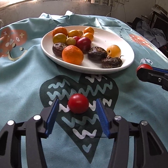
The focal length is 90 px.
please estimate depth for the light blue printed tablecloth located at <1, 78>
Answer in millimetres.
141mm
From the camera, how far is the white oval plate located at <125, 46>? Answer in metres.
0.251m
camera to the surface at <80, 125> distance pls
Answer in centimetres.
13.1cm
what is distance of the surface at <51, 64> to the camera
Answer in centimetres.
17.8cm
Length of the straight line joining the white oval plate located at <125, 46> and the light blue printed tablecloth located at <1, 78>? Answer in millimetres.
342mm
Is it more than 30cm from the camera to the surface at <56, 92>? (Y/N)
N
